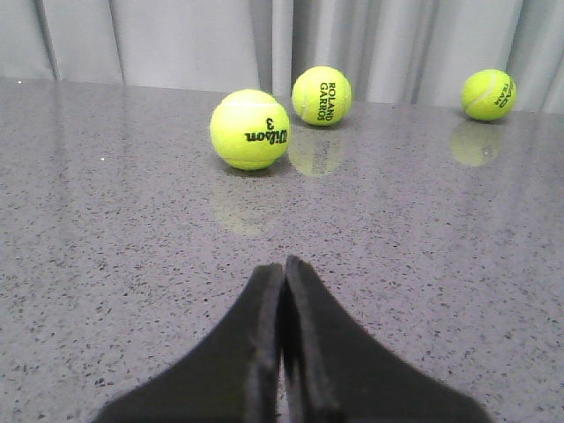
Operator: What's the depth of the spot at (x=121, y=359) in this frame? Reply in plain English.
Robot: The spot at (x=121, y=359) sits about 188mm away.
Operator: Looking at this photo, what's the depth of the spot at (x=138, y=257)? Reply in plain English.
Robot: Maybe 255mm.
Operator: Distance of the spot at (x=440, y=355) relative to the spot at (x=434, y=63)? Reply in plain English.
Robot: approx 527mm
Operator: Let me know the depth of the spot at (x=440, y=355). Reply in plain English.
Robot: It's 201mm away.
